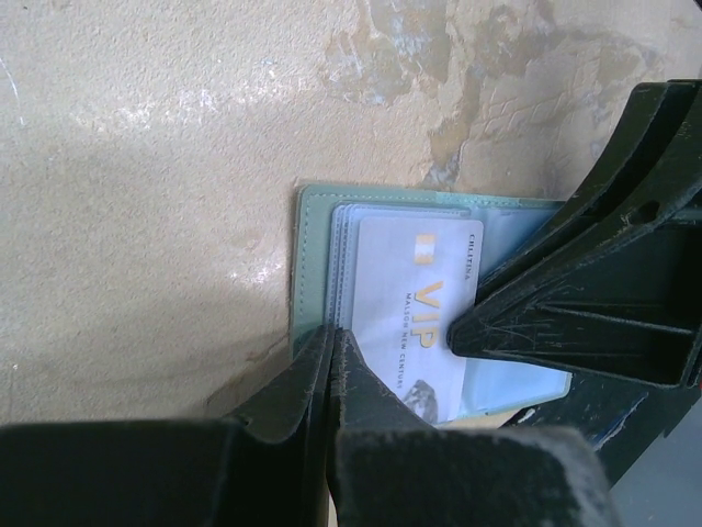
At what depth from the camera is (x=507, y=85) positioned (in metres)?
0.183

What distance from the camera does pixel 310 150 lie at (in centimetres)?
14.0

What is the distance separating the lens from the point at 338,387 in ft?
0.303

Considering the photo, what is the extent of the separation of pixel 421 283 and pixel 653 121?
10.2cm

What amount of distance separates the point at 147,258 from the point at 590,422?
27.8cm

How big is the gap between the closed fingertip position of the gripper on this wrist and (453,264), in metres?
0.054

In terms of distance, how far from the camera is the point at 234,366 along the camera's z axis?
0.138 metres

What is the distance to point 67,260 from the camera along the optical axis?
109 mm

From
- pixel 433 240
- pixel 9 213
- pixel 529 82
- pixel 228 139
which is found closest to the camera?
pixel 9 213

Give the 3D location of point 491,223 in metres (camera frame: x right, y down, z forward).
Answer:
(0.054, -0.018, 0.172)

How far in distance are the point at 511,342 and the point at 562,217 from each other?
5.3 centimetres

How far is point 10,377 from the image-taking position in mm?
106

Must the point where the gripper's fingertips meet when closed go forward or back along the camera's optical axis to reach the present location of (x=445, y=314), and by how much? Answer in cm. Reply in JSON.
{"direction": "forward", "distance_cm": 1.9}

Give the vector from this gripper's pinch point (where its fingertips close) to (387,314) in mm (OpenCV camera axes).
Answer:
(19, -7, 8)

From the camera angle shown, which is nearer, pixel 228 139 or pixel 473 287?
pixel 228 139

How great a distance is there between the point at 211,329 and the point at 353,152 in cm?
7.6

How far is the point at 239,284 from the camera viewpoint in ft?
0.441

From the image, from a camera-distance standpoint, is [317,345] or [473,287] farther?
[473,287]

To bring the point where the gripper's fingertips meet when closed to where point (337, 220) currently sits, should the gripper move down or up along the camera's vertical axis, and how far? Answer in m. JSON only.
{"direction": "up", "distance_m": 0.040}

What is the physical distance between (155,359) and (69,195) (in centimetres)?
5.0

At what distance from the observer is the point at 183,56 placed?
0.115m

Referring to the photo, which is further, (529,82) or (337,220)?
(529,82)

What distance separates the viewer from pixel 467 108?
0.173 meters

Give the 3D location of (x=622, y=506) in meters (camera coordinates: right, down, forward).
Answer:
(0.198, 0.179, 0.316)

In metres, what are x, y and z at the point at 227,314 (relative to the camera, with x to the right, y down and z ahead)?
(-0.041, 0.015, 0.134)

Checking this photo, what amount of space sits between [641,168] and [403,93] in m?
0.093

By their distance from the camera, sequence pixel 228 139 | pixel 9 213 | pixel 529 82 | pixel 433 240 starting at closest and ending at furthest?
pixel 9 213, pixel 228 139, pixel 433 240, pixel 529 82
